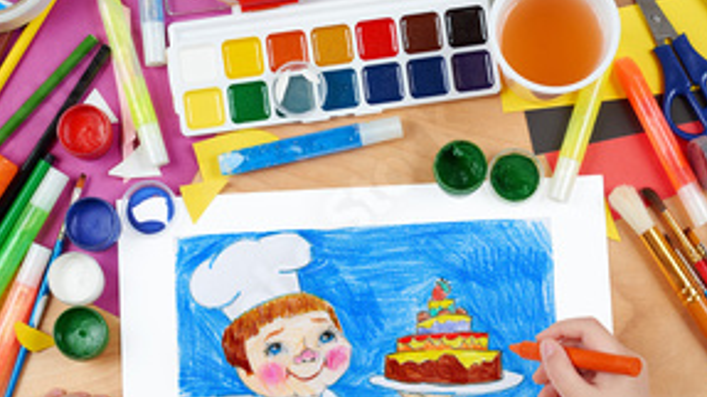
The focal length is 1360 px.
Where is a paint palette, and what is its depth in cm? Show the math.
Location: (338, 50)
Edges: (171, 80), (486, 33)
Span in the image = √((486 - 171)² + (80 - 33)²) = 318 px
Actual span ≈ 19.6 cm
Distance from the camera = focal length × actual span / span in the image = 1360 × 19.6 / 318 = 83.8 cm
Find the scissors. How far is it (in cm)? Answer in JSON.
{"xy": [683, 65], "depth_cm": 83.7}
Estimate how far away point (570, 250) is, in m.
0.830
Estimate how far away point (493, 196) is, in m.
0.833
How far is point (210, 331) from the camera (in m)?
0.831
